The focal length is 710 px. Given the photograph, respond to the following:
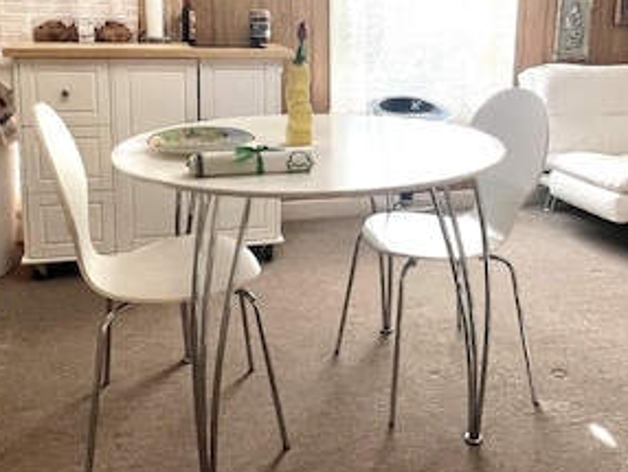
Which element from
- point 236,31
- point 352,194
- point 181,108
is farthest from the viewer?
point 236,31

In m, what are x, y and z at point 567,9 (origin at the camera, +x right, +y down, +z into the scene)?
(1.43, -1.27, 3.78)

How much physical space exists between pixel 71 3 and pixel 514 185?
7.07 ft

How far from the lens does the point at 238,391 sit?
2.16 m

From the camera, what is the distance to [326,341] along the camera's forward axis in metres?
2.44

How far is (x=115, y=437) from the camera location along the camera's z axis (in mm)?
1985

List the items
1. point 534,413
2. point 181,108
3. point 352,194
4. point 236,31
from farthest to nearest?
1. point 236,31
2. point 181,108
3. point 534,413
4. point 352,194

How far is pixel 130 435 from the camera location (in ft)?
6.54

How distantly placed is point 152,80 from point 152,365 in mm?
1125

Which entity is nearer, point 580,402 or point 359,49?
point 580,402

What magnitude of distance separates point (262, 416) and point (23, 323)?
1055 mm

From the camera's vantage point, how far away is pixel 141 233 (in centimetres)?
301

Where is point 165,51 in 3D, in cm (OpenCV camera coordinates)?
(-57, -72, 279)

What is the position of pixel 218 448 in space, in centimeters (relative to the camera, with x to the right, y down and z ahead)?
(-23, 52, 193)

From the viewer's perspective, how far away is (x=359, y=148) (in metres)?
1.81

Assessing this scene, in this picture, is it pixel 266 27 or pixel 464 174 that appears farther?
pixel 266 27

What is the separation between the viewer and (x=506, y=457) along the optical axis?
1.84 meters

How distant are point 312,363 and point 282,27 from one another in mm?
1836

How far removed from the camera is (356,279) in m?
2.92

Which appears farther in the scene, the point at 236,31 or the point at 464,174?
the point at 236,31

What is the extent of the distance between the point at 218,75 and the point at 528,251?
5.16 feet

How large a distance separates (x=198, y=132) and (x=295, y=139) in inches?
9.9

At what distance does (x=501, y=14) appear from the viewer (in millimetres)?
3679
